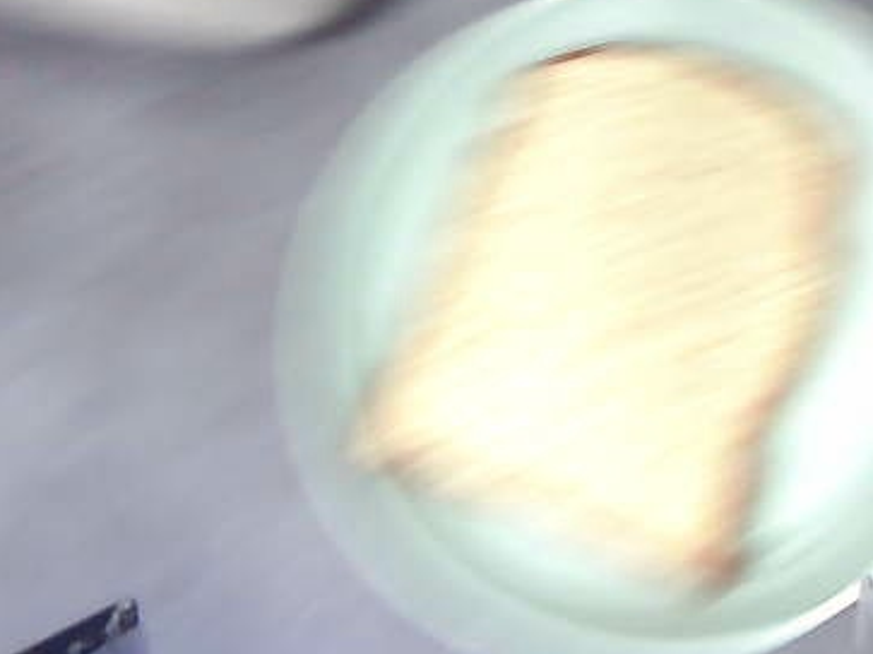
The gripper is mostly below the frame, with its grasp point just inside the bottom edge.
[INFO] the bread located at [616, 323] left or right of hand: Right.
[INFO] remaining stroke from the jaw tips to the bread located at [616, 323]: 0.178 metres.
